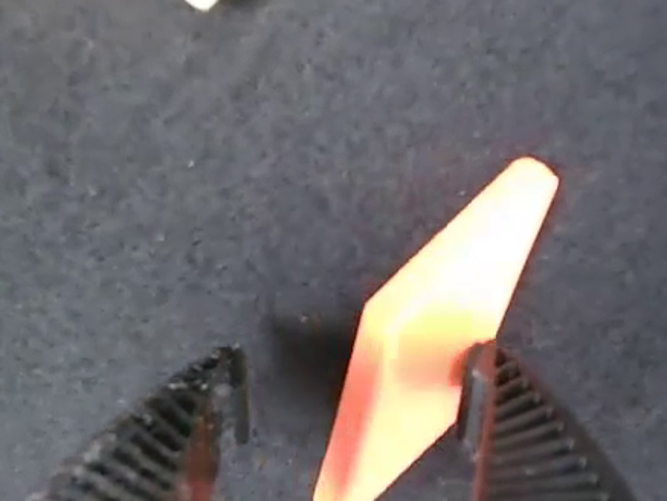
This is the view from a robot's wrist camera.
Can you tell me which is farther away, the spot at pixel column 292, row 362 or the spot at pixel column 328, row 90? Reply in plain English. Given the spot at pixel column 292, row 362 and the spot at pixel column 328, row 90, the farther one from the lens is the spot at pixel column 292, row 362.
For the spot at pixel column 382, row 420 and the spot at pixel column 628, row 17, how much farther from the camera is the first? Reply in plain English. Depth-wise, the spot at pixel column 382, row 420 exceeds the spot at pixel column 628, row 17 by 2.5 cm.
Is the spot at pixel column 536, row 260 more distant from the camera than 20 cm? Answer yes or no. No
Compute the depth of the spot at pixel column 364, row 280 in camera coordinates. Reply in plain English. In this image, the depth of the spot at pixel column 364, row 280 is roughly 12.0 cm.
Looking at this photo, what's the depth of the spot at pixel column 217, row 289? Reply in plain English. The spot at pixel column 217, row 289 has a depth from the camera of 12.1 cm.
